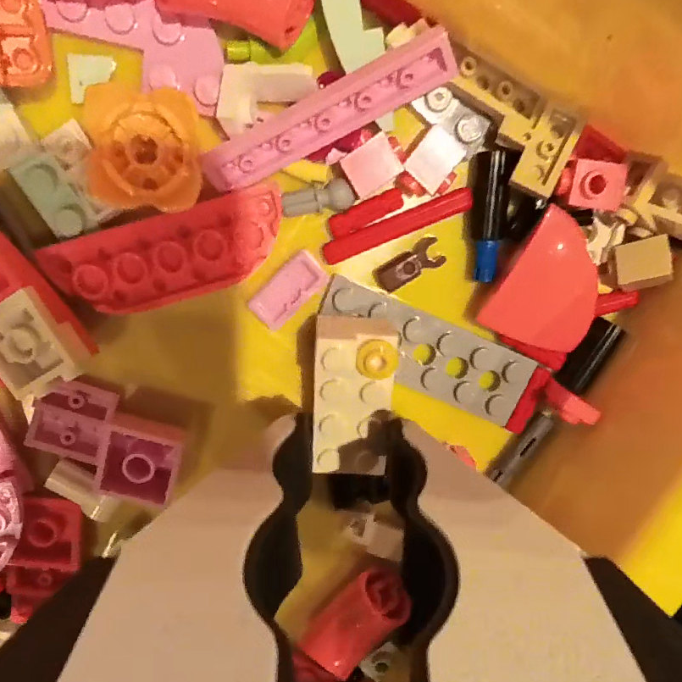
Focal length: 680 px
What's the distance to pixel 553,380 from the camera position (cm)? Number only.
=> 15.0
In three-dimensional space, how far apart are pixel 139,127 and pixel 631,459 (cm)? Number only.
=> 11.0
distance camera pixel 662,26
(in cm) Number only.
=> 10.1
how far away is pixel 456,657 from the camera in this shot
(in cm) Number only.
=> 7.3
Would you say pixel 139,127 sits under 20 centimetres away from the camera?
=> Yes.
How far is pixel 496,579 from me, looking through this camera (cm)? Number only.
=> 8.7
